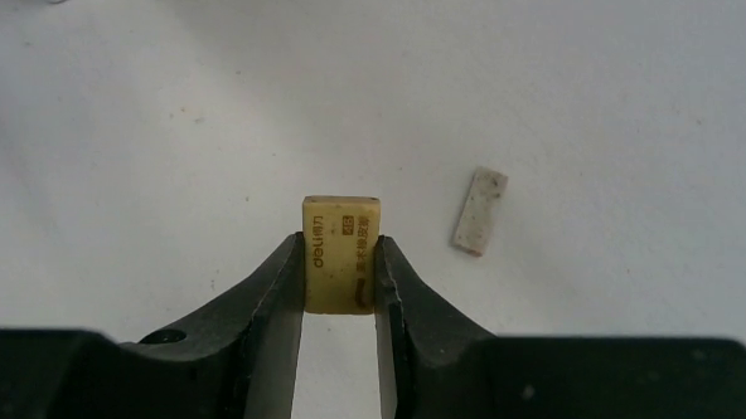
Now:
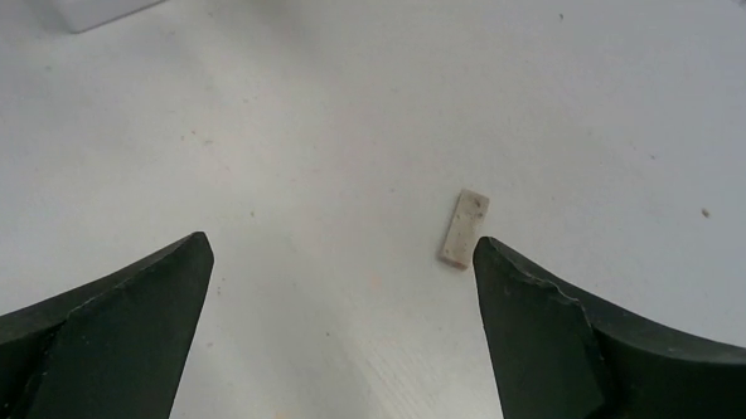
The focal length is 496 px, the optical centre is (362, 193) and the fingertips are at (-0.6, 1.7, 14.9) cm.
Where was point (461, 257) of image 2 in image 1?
[475, 244]
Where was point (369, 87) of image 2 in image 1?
[374, 52]
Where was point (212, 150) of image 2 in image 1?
[203, 129]
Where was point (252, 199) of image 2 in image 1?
[247, 182]
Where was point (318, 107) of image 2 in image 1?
[317, 77]
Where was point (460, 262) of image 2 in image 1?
[474, 249]
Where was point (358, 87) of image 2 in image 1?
[362, 53]
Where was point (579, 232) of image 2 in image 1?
[610, 211]
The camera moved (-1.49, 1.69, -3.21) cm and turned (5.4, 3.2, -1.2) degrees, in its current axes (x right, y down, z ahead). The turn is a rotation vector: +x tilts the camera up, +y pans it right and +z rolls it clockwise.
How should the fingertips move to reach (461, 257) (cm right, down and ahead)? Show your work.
In image 1: (475, 244)
Lens distortion: small
Without the rotation = (475, 244) rotated by (-5.4, -3.2, 1.2) degrees = (446, 293)
Disparity in y = 293 - 257 = 36 px
Pixels from centre = 293 - 193 = 100 px
Depth = (focal length * move down - pixels from centre * move ahead) / disparity = (496 * 1.69 - 100 * (-3.21)) / 36 = (838.24 - (-321)) / 36 = 1159.24 / 36 = 32.2 cm
Right of the camera = (x - centre x) * depth / focal length = (461 - 362) * 32.2 / 496 = 6.4 cm
Down from the camera = (y - centre y) * depth / focal length = (257 - 193) * 32.2 / 496 = 4.2 cm
Offset = (right, down, depth) - fingertips = (6.4, 4.2, 32.2) - (-0.6, 1.7, 14.9) = (7.0, 2.5, 17.3) cm
If I closed now, would that point be between the fingertips? no
